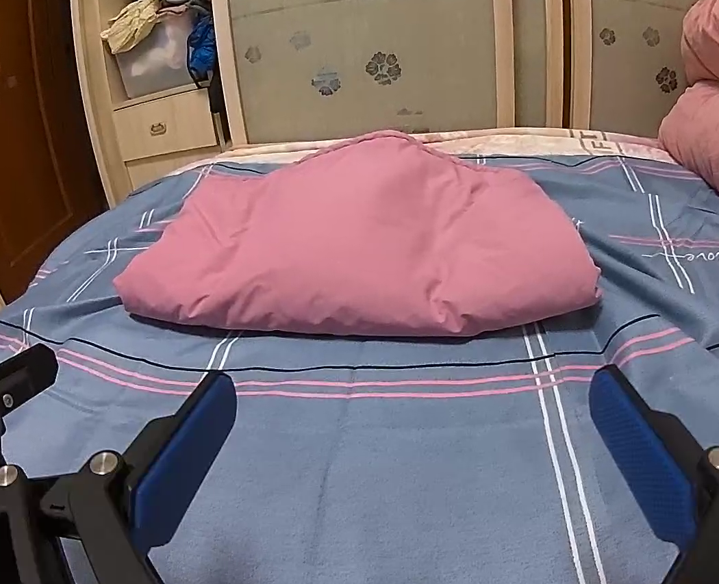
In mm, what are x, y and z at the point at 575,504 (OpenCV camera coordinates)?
(139, 149, 232)

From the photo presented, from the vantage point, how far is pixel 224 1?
3.076 feet

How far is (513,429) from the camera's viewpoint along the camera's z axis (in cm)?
29.9

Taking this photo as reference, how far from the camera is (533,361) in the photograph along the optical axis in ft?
1.164

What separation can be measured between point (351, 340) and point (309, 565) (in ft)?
0.750

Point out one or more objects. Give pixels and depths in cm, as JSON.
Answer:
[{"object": "pink garment", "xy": [361, 257], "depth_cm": 42.8}]

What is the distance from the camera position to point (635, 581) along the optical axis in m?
0.170

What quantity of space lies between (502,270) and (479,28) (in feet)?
2.831

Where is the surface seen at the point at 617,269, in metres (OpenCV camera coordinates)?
(0.288, -0.020, 0.408)

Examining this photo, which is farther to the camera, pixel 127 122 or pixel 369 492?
pixel 127 122

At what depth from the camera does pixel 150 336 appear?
43.6cm

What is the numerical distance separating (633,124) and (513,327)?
3.249 feet

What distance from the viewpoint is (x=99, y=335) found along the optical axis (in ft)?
1.415

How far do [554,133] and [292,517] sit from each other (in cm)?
103.3

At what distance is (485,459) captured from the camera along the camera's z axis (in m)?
0.281

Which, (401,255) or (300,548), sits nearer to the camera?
(300,548)

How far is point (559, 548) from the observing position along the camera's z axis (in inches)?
8.19

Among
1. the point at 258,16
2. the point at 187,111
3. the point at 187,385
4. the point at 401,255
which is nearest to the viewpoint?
the point at 187,385
